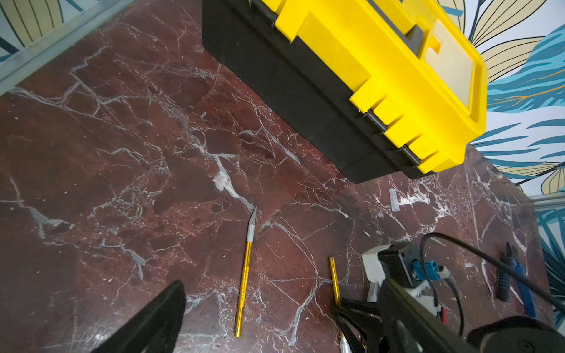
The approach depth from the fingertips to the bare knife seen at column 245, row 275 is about ten centimetres.
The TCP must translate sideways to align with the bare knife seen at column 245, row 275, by four centimetres to the left.
